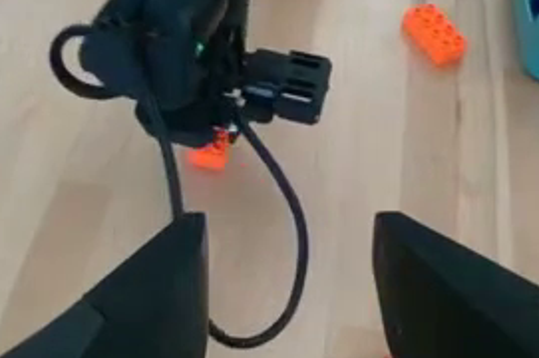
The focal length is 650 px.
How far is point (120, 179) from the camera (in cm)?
54.9
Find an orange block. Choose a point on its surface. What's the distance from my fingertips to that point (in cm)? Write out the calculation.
Where the fingertips would meet: at (301, 244), depth: about 10.9 cm
Orange block: at (428, 26), depth: about 64.7 cm
Ahead = object depth - fingertip depth = 64.7 - 10.9 = 53.8 cm
Right of the fingertips: about 18.0 cm
Down from the fingertips: about -12.6 cm
Straight-line distance = sqrt(ahead^2 + right^2 + down^2) = sqrt(53.8^2 + 18.0^2 + (-12.6)^2) = 58.1 cm
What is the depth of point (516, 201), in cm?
55.1
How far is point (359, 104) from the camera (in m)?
0.609
